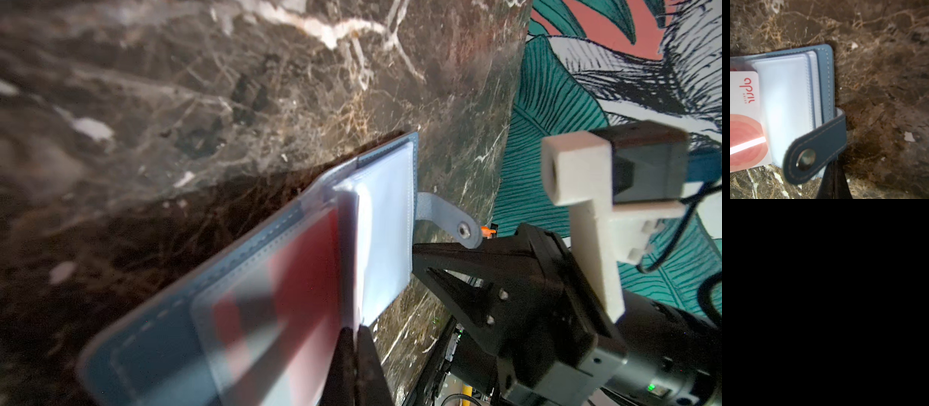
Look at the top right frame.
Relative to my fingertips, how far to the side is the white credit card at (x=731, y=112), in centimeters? 8.2 centimeters to the left
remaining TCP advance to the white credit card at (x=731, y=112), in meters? about 0.019 meters
